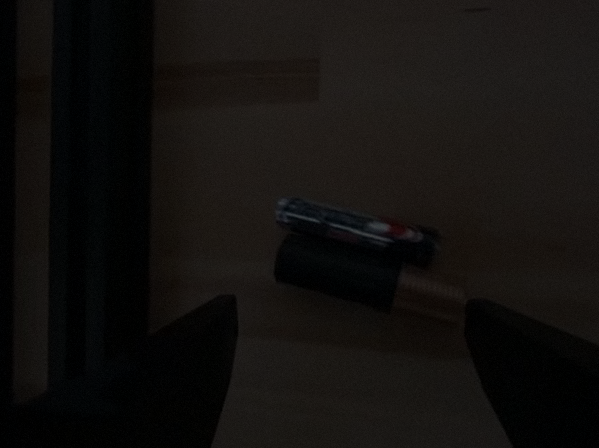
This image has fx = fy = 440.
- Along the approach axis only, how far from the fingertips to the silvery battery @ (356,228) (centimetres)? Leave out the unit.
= 1.2
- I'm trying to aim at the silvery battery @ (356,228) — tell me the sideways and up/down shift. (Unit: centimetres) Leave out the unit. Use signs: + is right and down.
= [0.1, -1.9]
